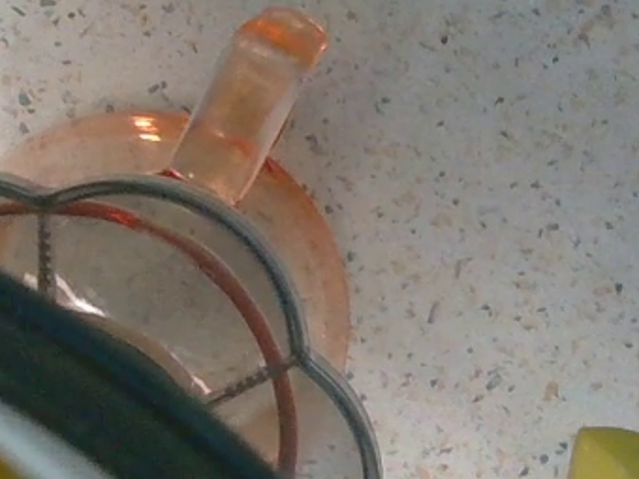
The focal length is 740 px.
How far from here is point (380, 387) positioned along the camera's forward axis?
20.7 centimetres

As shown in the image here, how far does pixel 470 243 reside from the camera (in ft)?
0.662

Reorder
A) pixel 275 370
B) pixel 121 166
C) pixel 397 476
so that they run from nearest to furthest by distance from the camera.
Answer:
pixel 275 370, pixel 121 166, pixel 397 476

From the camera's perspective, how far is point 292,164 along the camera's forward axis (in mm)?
196

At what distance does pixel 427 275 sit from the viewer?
203 mm

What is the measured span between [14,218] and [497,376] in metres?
0.146

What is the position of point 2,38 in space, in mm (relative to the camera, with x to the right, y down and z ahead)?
(-82, -52, 187)

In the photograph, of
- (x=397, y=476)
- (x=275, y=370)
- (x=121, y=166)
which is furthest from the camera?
(x=397, y=476)

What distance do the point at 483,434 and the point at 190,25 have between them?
13.9 cm

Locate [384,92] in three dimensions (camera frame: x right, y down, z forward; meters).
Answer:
(0.017, -0.039, 0.194)

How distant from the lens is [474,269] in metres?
0.203

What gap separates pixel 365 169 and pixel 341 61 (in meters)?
0.030

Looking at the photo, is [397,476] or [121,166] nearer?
[121,166]

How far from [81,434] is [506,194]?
0.518 feet

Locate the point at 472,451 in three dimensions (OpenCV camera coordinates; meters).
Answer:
(0.043, 0.060, 0.212)

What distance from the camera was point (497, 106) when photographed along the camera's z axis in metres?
0.196

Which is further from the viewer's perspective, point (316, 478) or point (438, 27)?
point (438, 27)

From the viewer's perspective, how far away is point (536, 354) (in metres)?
0.208

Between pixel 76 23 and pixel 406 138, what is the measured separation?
92 mm

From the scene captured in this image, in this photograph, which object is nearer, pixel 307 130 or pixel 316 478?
pixel 316 478

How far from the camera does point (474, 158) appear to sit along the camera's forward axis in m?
0.198

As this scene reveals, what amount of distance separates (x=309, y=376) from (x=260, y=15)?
11.1 centimetres

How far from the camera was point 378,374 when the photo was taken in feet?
0.678
